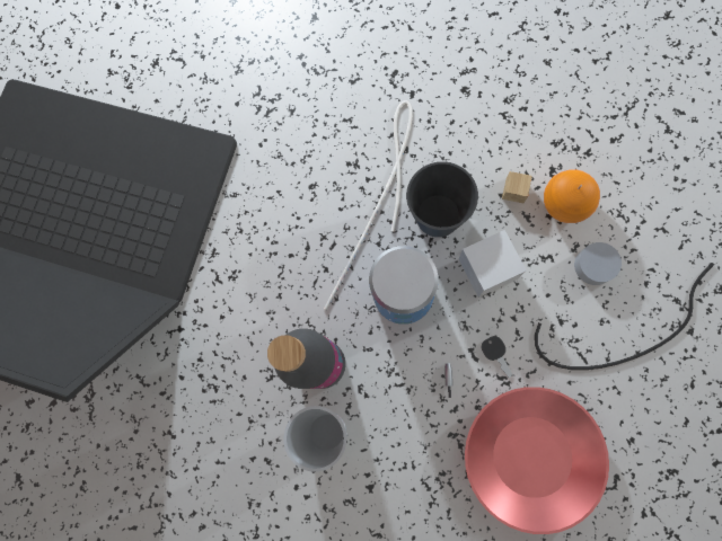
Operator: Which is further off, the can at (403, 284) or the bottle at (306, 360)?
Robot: the can
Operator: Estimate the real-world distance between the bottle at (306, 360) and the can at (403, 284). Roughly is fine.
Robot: roughly 15 cm
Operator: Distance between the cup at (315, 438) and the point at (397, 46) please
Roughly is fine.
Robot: roughly 52 cm
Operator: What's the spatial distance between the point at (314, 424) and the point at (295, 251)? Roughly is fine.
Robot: roughly 22 cm
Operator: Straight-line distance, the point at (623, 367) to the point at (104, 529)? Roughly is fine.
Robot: roughly 65 cm
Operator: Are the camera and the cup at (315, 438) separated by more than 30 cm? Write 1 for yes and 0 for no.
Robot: 1
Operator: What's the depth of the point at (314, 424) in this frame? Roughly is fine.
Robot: roughly 71 cm
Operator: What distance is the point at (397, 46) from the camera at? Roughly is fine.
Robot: roughly 81 cm
